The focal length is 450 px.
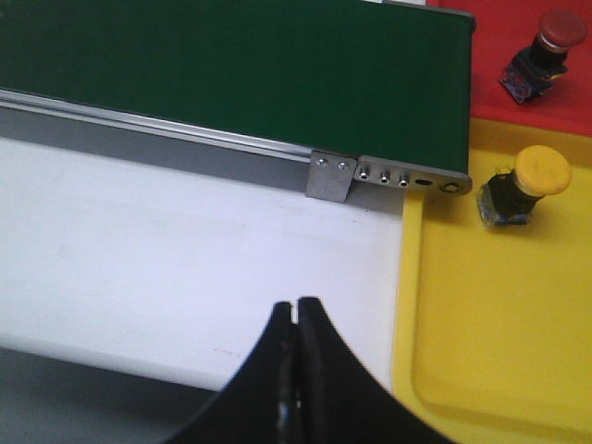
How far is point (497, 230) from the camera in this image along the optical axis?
37.3cm

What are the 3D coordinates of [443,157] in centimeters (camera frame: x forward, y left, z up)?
(31.9, -10.5, 3.7)

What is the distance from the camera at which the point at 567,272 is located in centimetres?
36.0

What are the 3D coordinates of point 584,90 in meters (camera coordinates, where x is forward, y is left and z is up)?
(0.437, -0.277, 0.115)

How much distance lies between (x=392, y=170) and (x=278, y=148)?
8.1 centimetres

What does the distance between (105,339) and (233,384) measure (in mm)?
285

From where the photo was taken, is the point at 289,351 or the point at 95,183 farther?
the point at 95,183

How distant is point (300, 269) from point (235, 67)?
16.2 centimetres

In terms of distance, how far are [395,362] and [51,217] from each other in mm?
282

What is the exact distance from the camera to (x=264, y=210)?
1.225 ft

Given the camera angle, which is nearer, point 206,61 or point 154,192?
point 206,61

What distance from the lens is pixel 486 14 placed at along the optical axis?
0.476 m

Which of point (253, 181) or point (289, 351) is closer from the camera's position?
point (289, 351)

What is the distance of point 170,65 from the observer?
1.124 ft

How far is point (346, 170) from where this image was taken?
12.95 inches

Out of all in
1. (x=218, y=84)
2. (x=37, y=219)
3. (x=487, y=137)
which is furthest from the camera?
(x=487, y=137)

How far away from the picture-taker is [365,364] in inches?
12.77

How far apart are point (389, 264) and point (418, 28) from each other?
7.50 inches

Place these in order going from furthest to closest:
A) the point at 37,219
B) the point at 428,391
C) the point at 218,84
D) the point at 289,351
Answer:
the point at 37,219
the point at 218,84
the point at 428,391
the point at 289,351

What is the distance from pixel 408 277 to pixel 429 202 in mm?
85

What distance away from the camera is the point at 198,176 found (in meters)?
0.385

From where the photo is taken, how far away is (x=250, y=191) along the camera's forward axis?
38.1 centimetres

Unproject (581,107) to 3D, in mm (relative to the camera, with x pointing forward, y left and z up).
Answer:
(427, -268, 96)
